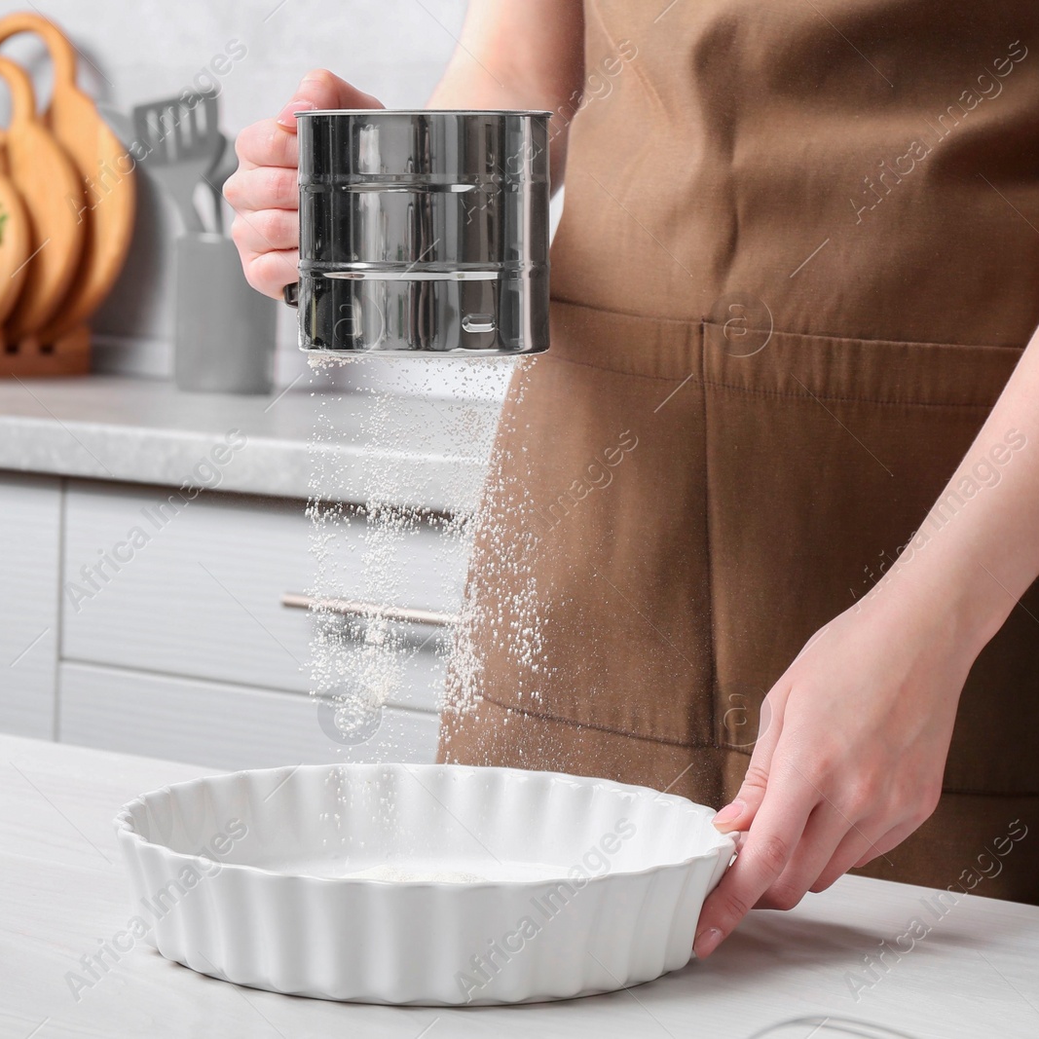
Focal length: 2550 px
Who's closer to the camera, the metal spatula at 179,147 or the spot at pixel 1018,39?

spot at pixel 1018,39

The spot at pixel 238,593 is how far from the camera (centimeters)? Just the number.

190.2

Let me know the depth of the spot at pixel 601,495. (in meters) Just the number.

1.291

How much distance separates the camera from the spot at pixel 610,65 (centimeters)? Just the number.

133.2

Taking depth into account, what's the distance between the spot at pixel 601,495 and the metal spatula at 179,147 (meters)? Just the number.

1.197

